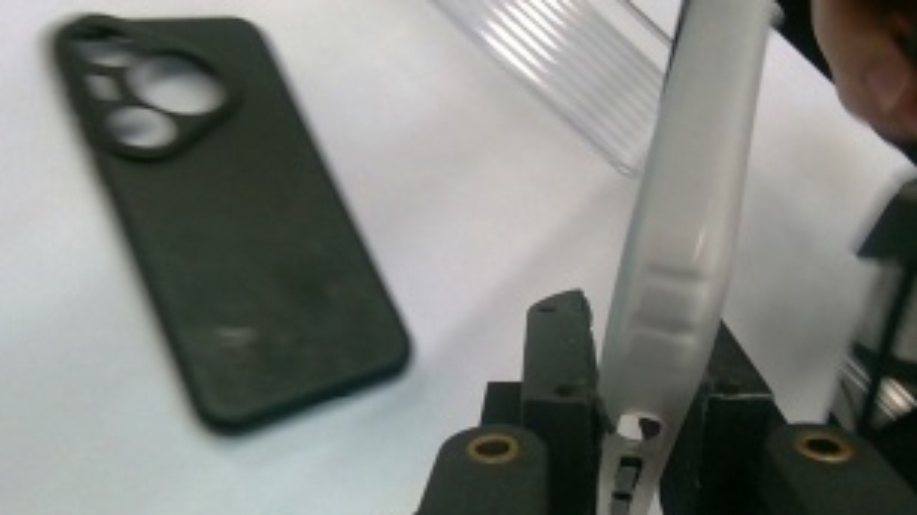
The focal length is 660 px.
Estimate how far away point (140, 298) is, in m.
0.218
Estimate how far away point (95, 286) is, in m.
0.213
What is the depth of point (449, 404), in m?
0.254
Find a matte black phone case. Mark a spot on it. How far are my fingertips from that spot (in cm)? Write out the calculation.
Where the fingertips would meet: pixel (606, 351), depth ≈ 11.2 cm
Matte black phone case: pixel (264, 286), depth ≈ 22.9 cm
Ahead = object depth − fingertip depth = 22.9 − 11.2 = 11.7 cm
Right of the fingertips ≈ -10.9 cm
Down from the fingertips ≈ -2.1 cm
Distance = √(ahead² + right² + down²) = √(11.7² + (-10.9)² + (-2.1)²) = 16.1 cm
